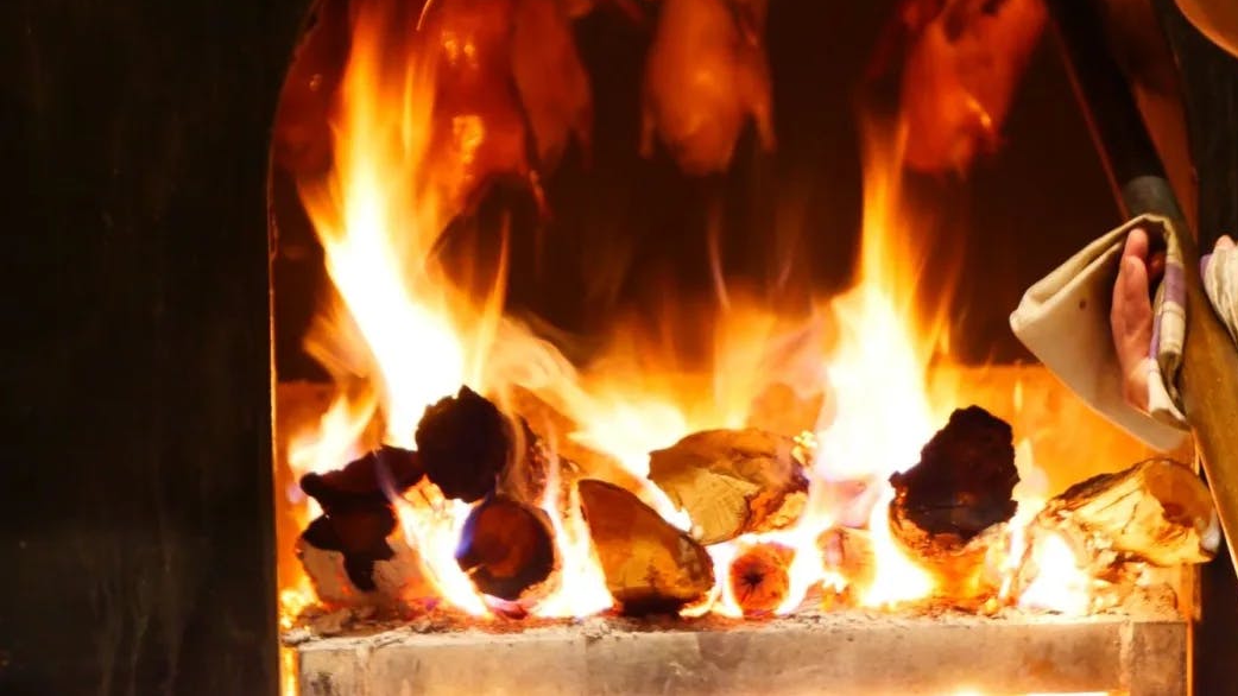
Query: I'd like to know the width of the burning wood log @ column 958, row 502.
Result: 0.13 m
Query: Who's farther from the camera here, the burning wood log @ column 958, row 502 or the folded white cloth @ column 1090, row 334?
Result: the burning wood log
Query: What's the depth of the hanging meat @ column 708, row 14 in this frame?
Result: Approximately 2.94 m.
